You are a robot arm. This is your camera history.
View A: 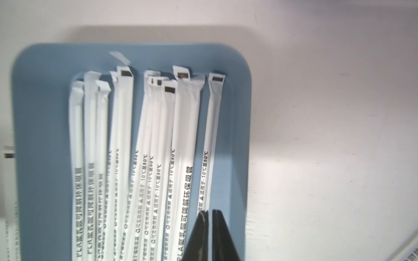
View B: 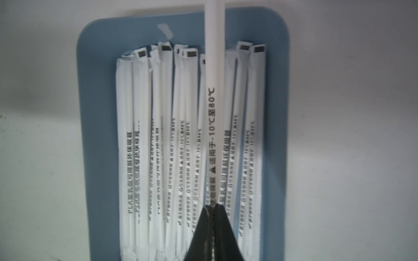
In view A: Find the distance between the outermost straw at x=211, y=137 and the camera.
approx. 14.7 centimeters
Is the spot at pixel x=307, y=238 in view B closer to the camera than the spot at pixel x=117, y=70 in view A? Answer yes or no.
no
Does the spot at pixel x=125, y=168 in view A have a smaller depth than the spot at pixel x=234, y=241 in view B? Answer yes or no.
no
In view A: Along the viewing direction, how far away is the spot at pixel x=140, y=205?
approx. 15.1 centimeters
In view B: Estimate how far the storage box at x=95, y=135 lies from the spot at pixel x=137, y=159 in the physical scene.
approx. 5.2 centimeters
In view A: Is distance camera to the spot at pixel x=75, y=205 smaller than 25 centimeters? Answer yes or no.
yes
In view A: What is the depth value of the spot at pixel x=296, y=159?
approx. 15.2 centimeters
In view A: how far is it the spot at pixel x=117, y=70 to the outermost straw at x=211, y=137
approx. 10.4 centimeters
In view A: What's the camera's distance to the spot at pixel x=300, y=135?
approx. 15.0 centimeters
